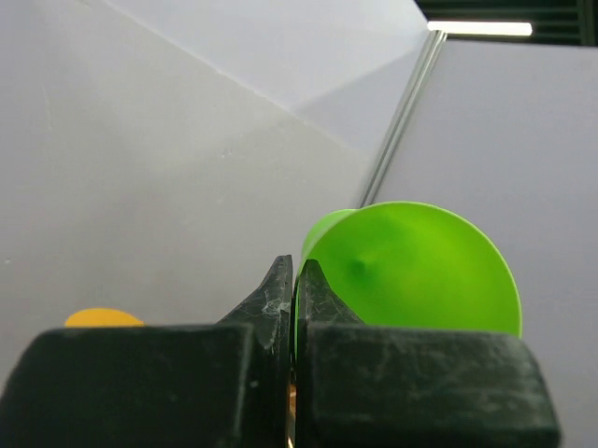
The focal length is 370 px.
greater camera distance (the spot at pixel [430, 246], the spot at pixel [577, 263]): The spot at pixel [577, 263].
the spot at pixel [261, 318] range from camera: 8.5 centimetres.
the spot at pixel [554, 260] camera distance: 68.3 centimetres.
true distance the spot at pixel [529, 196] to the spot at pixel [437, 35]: 46.0 centimetres.
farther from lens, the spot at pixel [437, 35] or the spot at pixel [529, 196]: The spot at pixel [437, 35].
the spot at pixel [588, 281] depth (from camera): 64.6 centimetres.
